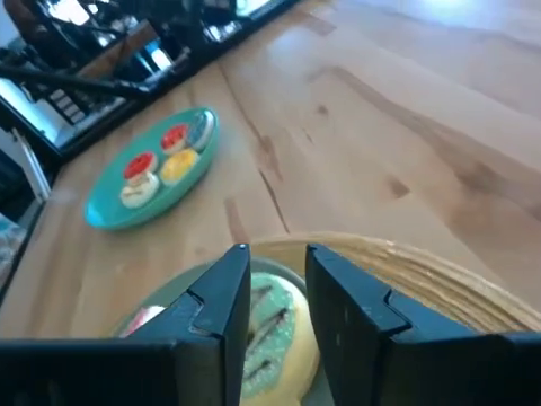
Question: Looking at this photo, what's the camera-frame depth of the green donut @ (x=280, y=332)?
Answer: 183 mm.

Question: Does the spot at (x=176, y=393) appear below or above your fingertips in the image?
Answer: Below.

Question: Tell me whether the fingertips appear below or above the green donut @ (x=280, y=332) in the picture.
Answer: Above.

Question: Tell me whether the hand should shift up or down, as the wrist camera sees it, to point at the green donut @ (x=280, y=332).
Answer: Down.

